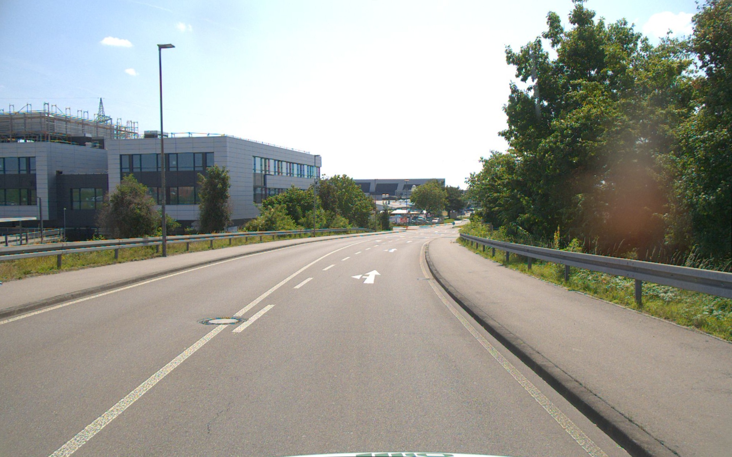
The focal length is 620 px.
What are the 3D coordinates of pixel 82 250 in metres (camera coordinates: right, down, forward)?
(-8.63, 0.73, 18.35)

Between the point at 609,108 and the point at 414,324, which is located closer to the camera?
the point at 414,324

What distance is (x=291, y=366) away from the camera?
653 cm

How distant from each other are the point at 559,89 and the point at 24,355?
24.7 m

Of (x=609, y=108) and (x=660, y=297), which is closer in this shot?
(x=660, y=297)

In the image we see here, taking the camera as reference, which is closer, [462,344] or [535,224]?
[462,344]

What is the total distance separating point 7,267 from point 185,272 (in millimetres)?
4815

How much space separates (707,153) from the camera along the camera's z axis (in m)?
11.8

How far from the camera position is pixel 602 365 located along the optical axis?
20.4ft

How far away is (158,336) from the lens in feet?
26.9

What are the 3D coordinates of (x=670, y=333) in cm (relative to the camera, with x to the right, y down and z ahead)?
(377, 131, 776)

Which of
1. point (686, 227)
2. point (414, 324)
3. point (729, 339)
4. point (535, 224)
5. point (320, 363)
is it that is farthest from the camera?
point (535, 224)

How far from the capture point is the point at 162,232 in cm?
2854

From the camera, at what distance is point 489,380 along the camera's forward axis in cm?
611

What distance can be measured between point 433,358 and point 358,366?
0.93m

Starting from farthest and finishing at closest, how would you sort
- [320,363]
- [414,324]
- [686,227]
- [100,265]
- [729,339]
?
[100,265] > [686,227] > [414,324] > [729,339] > [320,363]

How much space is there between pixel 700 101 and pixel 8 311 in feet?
40.4

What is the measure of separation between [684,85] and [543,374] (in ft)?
47.2

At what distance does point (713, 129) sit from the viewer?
1239cm

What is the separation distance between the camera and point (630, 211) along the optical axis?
18332 mm

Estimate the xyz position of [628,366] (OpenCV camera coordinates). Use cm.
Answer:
(257, 136, 616)

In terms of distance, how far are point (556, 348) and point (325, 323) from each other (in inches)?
146

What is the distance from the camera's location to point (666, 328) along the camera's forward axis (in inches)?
320
